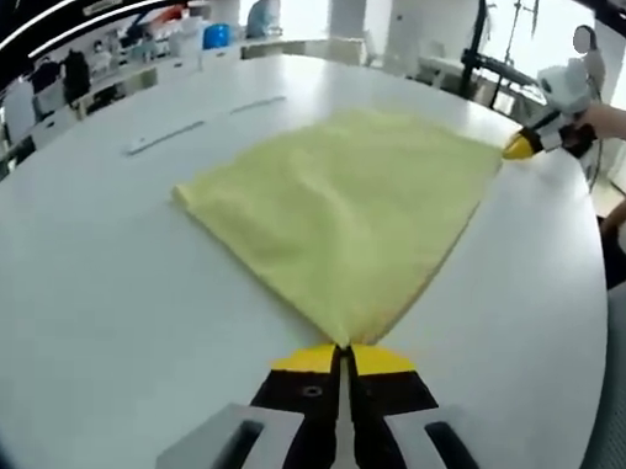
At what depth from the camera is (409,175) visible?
242 mm

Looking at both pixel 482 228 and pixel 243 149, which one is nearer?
pixel 482 228

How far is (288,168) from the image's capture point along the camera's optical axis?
0.792 ft

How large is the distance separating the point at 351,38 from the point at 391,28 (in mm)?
1495

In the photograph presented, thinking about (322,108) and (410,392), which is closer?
(410,392)

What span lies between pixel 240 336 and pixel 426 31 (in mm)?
4677

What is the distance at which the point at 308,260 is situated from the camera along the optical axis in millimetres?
169

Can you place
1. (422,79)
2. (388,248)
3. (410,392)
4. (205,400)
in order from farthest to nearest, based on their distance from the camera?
(422,79)
(388,248)
(205,400)
(410,392)

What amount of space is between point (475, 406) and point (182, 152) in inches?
14.72

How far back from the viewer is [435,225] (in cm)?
19.6

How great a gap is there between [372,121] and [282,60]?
684mm

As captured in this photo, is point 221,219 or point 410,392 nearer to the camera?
point 410,392

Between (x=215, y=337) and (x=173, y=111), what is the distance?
0.468 m

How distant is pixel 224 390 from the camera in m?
0.113

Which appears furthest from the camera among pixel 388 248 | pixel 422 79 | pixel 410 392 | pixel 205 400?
pixel 422 79

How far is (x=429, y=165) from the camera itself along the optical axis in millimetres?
259

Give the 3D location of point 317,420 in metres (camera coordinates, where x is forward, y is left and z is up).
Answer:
(0.061, 0.000, -0.053)

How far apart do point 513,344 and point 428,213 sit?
127 mm

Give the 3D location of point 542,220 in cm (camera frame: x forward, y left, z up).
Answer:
(20.7, -25.4, 1.5)

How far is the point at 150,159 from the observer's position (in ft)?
0.927

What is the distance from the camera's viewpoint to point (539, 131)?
0.252m

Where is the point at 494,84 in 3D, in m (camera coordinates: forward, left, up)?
(1.358, -1.324, 1.145)

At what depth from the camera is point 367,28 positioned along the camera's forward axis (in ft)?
9.398
